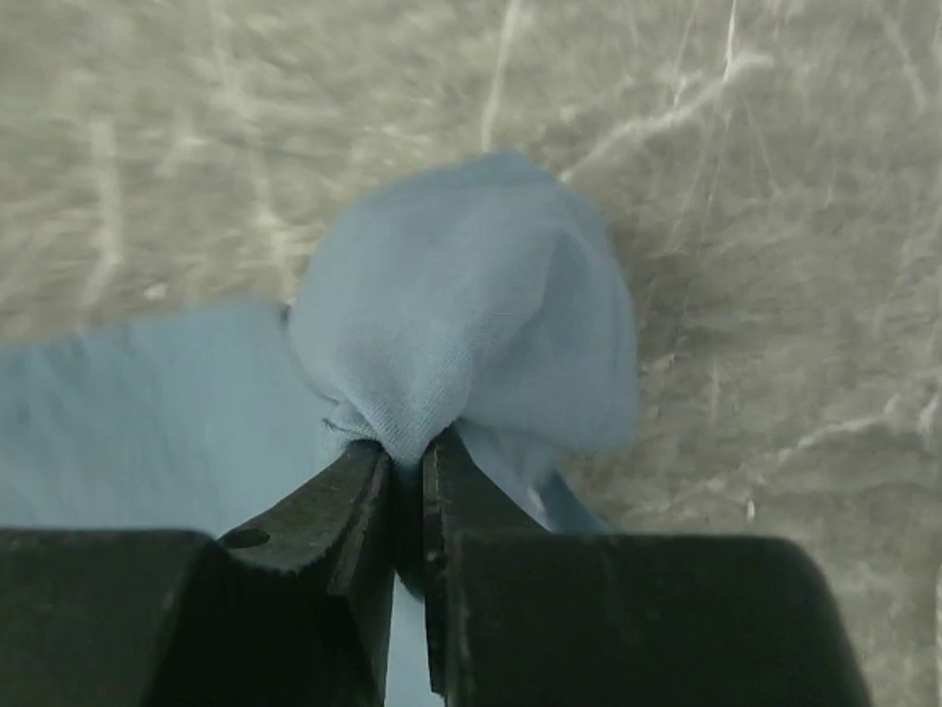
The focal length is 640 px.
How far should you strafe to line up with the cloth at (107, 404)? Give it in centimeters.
left 18.7 cm
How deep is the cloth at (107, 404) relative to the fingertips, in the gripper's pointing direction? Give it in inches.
approx. 5.0 in
